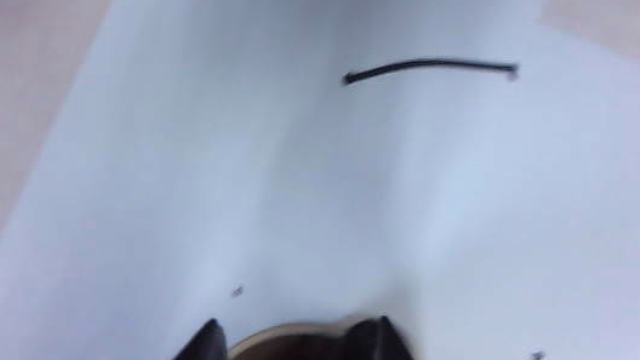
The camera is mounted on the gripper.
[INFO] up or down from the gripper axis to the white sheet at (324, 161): down
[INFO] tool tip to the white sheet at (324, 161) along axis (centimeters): 14.4
